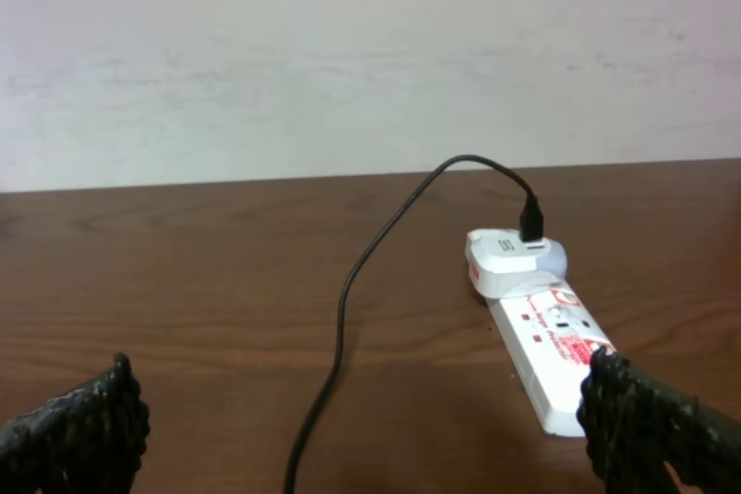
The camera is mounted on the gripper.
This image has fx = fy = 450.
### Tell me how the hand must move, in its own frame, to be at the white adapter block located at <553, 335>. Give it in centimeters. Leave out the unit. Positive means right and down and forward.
+13.2, +10.8, +17.5

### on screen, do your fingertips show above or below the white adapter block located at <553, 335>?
Below

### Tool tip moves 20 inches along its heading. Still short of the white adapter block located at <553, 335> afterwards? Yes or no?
No

